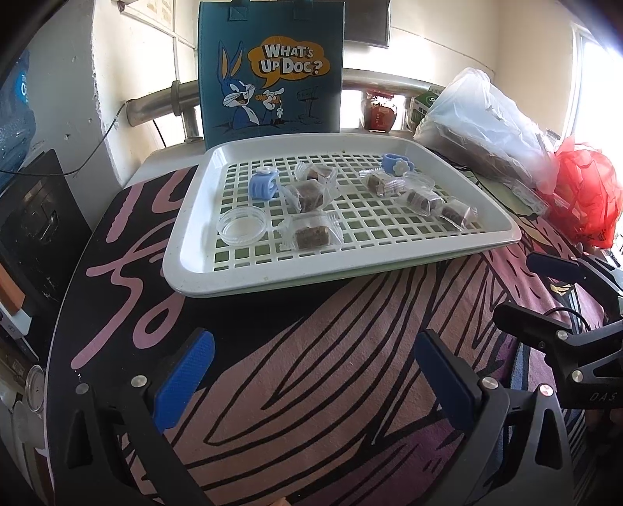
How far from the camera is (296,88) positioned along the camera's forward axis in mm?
346

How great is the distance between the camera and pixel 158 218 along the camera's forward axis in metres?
0.221

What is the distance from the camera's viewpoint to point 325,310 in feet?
0.508

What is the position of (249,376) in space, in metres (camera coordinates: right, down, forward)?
(-0.036, 0.065, 0.121)

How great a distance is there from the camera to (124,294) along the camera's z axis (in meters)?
0.151

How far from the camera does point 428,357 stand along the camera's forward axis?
9.2cm

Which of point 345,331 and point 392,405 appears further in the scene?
point 345,331

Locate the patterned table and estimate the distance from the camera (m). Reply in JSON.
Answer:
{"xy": [312, 389], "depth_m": 0.118}

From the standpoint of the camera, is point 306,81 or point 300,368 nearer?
point 300,368

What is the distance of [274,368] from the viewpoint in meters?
0.126

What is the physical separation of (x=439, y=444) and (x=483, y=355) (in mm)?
71

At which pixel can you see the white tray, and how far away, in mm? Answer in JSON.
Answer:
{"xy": [187, 269], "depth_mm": 130}

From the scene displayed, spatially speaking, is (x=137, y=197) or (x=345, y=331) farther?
(x=137, y=197)

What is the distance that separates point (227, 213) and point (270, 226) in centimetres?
4.1

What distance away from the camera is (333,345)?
0.137 meters

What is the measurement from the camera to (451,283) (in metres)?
0.172

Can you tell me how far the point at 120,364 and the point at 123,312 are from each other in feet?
0.147

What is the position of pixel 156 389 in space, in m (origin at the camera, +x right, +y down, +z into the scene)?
(-0.054, 0.044, 0.060)

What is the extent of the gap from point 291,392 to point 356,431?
0.041m
